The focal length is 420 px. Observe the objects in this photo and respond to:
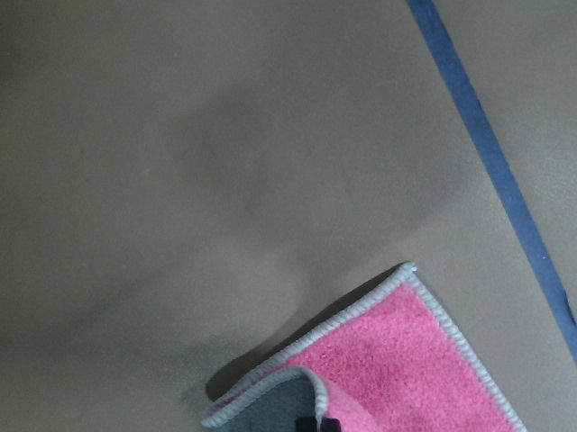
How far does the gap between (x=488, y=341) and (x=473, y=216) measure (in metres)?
0.064

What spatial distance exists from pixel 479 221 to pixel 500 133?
4.1 centimetres

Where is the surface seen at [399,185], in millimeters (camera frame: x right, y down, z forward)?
(50, -15, 190)

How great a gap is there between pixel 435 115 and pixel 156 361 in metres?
0.171

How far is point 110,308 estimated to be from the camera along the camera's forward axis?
192mm

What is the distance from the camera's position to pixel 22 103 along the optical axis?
175 mm

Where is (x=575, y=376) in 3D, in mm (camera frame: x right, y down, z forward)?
(146, 81, 212)

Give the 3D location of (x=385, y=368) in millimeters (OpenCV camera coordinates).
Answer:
(47, 73, 203)

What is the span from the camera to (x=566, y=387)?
21.3 cm

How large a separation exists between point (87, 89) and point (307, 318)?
14.0 cm

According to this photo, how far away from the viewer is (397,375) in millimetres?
204

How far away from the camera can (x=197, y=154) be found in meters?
0.183

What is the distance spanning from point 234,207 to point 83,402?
0.119m

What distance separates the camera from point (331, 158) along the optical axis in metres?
0.187

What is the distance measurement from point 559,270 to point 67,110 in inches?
9.30

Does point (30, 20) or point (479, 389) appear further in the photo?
point (479, 389)

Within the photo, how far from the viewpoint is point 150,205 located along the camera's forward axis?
185 mm

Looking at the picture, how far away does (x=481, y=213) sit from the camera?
19.5 cm

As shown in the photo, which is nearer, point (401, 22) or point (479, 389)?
point (401, 22)

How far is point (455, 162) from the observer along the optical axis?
0.190 m
